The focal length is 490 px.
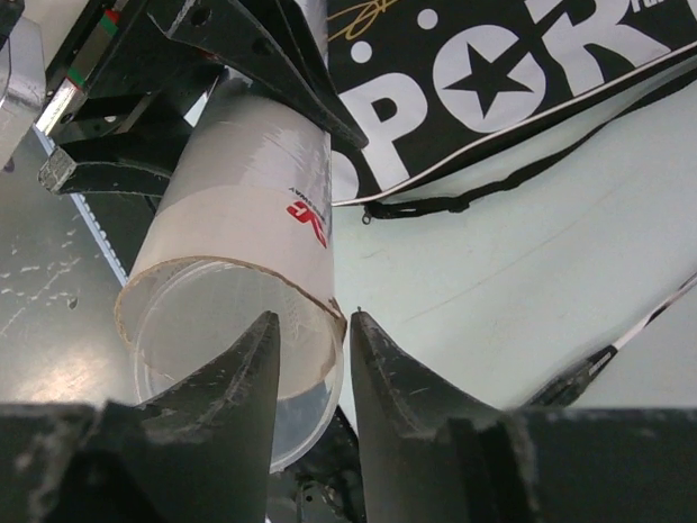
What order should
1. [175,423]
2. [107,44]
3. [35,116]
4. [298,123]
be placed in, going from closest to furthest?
[175,423] < [35,116] < [107,44] < [298,123]

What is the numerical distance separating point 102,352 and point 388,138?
0.364 meters

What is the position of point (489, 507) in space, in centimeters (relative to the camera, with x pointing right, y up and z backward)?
(1.1, -1.9, -3.8)

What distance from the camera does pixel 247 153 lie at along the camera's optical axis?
0.167 m

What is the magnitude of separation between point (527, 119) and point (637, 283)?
0.185 metres

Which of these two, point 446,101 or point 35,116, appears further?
point 446,101

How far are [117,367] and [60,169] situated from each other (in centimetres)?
37.1

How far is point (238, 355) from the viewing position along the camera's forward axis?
0.101 metres

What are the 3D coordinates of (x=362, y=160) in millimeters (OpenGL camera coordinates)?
(12, 96, -460)

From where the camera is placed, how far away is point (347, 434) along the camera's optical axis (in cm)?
48.7

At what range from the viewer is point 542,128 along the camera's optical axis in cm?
46.0

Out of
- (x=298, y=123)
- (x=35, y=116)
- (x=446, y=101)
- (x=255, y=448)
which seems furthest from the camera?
(x=446, y=101)

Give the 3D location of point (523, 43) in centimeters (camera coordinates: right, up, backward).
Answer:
(15.9, 20.0, -45.2)

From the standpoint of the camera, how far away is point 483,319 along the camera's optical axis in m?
0.476

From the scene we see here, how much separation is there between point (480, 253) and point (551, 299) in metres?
0.079

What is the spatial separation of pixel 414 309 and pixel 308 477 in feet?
0.664

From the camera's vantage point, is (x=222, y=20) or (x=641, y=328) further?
(x=641, y=328)

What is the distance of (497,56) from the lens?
0.454 m

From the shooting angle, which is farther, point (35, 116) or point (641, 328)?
point (641, 328)

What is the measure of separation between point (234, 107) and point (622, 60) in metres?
0.401

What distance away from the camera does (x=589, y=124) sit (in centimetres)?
46.1

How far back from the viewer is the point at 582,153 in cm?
46.2

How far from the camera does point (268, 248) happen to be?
13.3cm
